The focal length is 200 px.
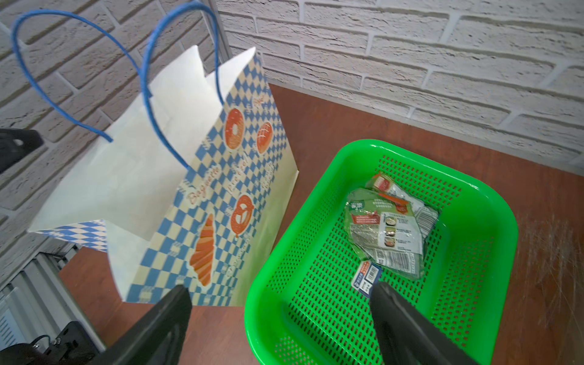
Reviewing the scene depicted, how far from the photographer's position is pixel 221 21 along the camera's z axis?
627mm

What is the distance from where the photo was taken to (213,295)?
0.24m

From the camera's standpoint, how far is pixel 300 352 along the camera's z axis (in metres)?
0.30

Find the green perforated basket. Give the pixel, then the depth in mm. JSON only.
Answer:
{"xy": [492, 227], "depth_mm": 301}

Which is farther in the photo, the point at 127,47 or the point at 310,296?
the point at 127,47

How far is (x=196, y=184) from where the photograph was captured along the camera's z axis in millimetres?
197

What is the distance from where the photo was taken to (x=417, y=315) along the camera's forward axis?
7.4cm

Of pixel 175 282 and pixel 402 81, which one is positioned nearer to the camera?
pixel 175 282

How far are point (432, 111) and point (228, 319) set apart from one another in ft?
1.98

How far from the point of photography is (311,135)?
0.54 meters

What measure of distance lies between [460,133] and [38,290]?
100.6cm

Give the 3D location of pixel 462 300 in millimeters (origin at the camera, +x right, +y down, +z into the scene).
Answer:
(255, 160, 290)

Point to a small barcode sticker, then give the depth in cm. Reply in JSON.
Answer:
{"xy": [366, 277], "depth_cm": 35.8}

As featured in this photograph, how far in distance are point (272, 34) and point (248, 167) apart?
1.488 ft

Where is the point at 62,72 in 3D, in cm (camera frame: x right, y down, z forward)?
(-44.2, -20.1, 41.1)

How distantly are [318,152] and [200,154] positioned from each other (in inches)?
14.19

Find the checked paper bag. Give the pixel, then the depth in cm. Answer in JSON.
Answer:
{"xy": [220, 195], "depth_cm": 23.6}

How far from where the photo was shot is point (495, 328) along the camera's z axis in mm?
233

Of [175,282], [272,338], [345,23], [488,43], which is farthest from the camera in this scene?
[345,23]

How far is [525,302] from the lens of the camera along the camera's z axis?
1.041 ft
